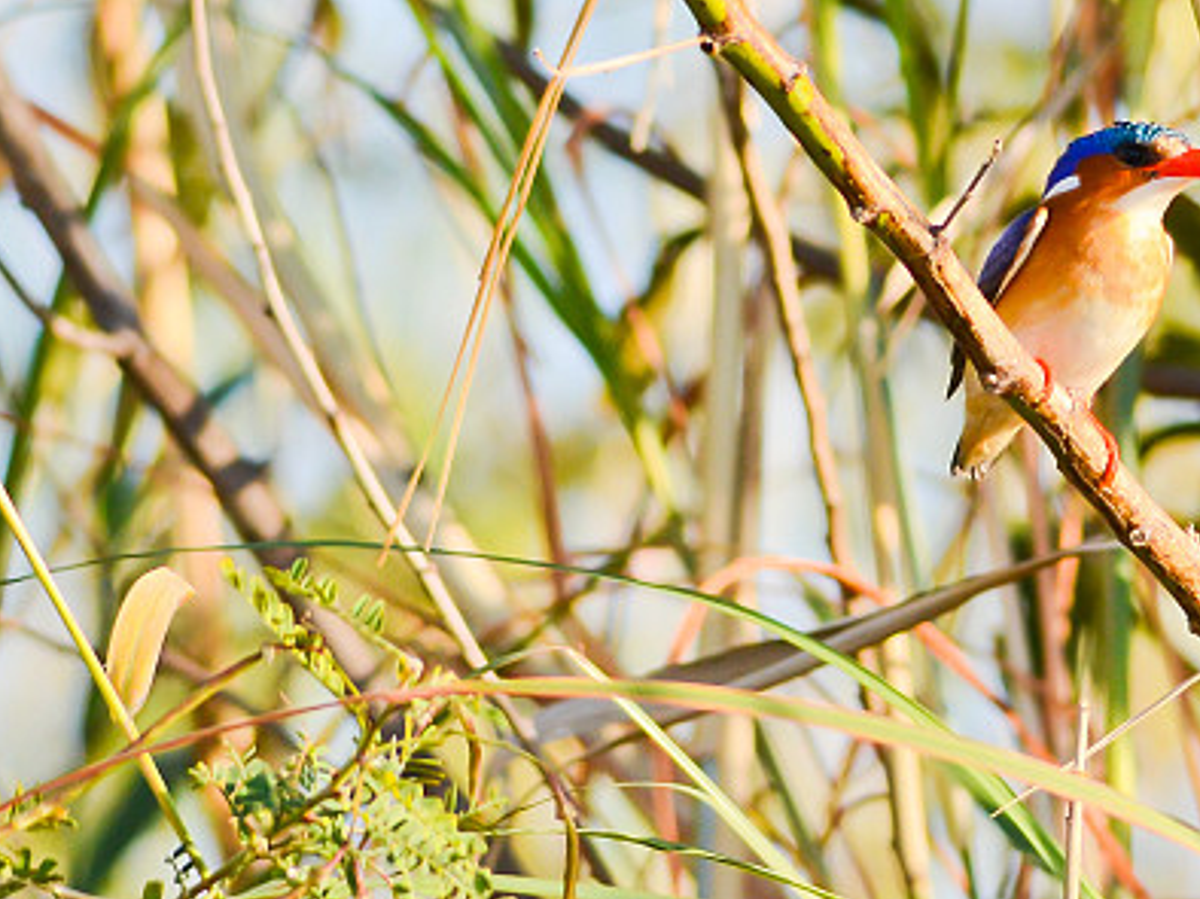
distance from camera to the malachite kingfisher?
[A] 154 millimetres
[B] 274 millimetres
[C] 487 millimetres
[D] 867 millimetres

[D]

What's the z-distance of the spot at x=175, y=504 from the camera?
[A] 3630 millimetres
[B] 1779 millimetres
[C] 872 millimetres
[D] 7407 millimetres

[C]

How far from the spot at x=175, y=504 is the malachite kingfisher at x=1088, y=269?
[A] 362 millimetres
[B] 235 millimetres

[B]

